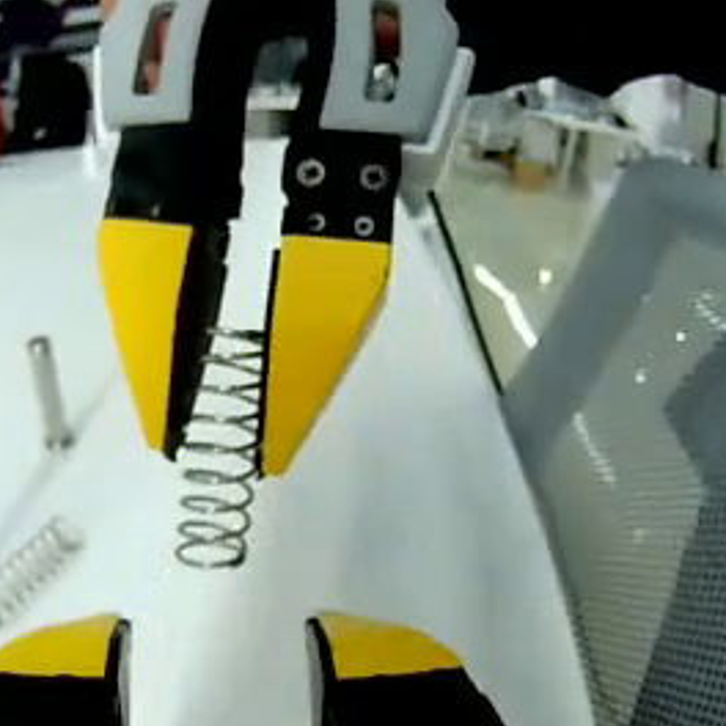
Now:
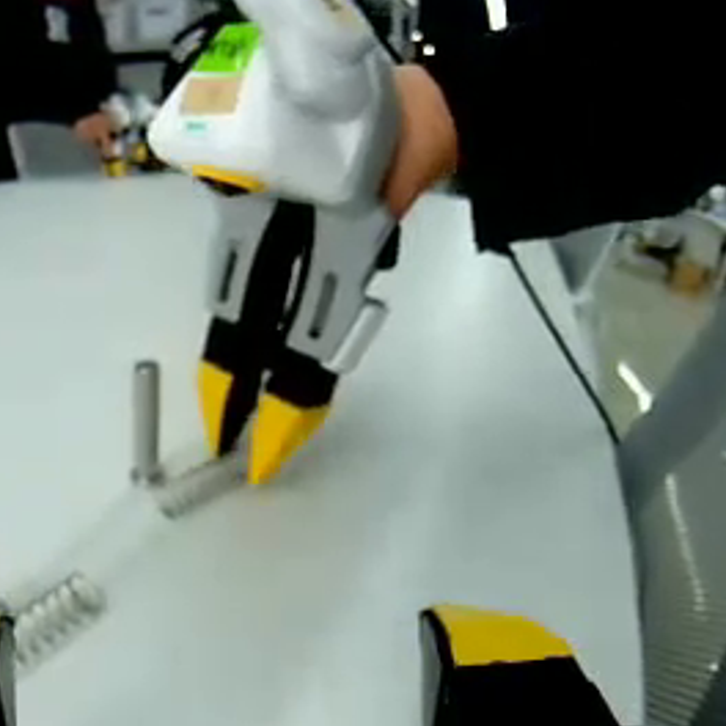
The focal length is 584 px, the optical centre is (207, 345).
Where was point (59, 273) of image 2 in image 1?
out of view
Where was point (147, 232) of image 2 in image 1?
out of view
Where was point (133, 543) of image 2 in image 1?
out of view
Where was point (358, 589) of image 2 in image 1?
[233, 660]
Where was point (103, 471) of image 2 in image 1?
out of view
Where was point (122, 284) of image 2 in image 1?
out of view
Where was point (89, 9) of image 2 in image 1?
out of view
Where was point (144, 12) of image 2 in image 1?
out of view
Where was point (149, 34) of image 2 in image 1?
out of view
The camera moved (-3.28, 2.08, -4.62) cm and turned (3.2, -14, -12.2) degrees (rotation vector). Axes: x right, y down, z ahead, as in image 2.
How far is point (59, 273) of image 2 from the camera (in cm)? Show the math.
Same point in image 1: out of view, so can't triangulate
Depth by eye ≈ 57.2 cm
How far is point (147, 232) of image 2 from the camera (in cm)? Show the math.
Same point in image 1: out of view, so can't triangulate
Depth by eye ≈ 77.6 cm
